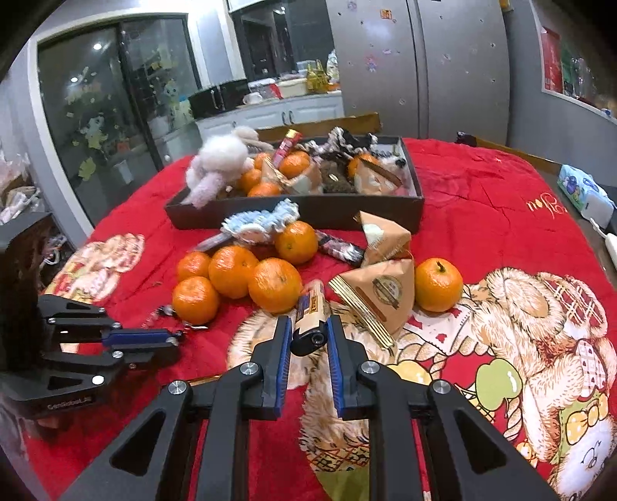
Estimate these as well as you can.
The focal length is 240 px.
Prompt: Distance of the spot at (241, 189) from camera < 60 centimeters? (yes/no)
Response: yes

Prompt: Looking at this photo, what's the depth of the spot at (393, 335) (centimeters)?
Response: 14.1 centimeters

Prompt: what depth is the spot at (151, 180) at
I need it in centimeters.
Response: 52.2 centimeters

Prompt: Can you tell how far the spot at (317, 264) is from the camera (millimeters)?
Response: 203 millimeters

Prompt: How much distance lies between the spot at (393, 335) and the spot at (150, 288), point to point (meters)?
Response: 0.238 meters

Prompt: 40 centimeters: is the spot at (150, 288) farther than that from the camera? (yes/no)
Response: no

